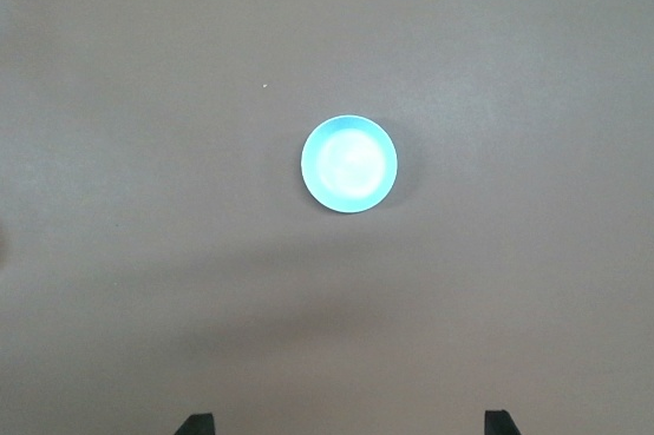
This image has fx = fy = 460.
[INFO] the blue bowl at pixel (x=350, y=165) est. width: 12.0 centimeters.
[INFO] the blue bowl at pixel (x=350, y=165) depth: 60.4 centimeters.
